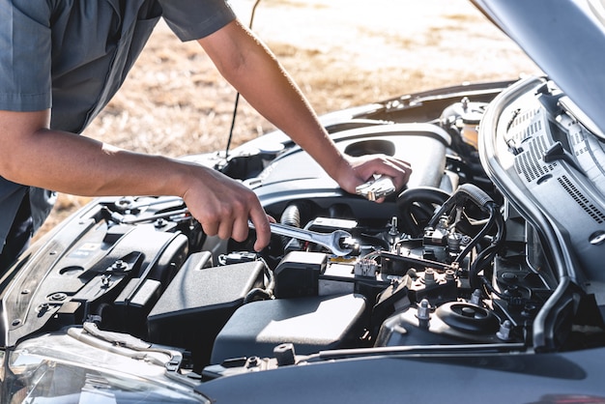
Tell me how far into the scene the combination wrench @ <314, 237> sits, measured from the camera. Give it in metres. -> 1.27m.
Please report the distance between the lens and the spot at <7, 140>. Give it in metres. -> It's 1.16m away.
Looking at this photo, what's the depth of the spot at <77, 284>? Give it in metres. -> The camera is 1.30m from the spot at <77, 284>.
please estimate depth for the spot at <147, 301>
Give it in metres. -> Depth: 1.26m.
